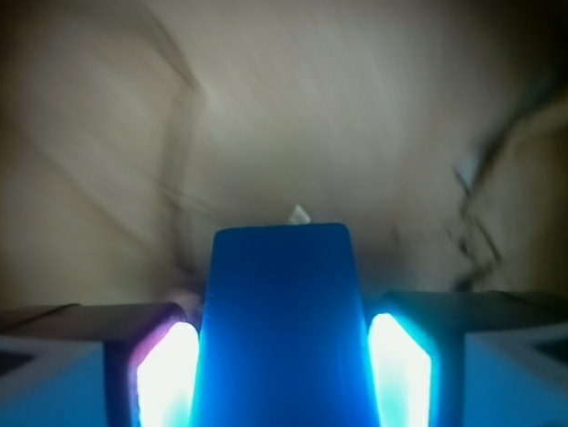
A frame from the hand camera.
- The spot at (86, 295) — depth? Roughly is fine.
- 107mm
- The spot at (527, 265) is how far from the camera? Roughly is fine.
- 116mm
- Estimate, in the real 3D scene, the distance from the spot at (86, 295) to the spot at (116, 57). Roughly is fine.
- 85mm
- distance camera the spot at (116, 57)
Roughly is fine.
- 92mm
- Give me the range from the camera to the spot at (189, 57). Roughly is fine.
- 94mm
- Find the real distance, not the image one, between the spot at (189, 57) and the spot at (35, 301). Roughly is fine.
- 108mm
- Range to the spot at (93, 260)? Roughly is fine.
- 105mm
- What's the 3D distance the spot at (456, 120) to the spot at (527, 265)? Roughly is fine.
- 65mm
